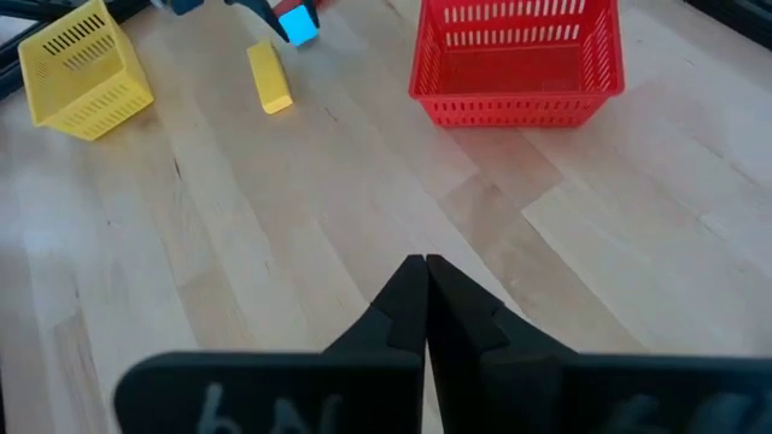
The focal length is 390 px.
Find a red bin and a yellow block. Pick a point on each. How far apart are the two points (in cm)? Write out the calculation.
Red bin: at (519, 58), depth ~ 35.8 cm
Yellow block: at (263, 59), depth ~ 41.7 cm
Offset across the image ~ 25.5 cm
Depth offset = 41.7 - 35.8 = 5.9 cm
Total distance = sqrt(offset across the image**2 + depth offset**2) = sqrt(25.5**2 + 5.9**2) = 26.2 cm
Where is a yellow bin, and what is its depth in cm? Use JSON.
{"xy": [92, 44], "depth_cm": 47.9}
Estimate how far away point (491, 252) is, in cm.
29.2
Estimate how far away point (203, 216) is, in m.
0.37
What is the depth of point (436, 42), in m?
0.35
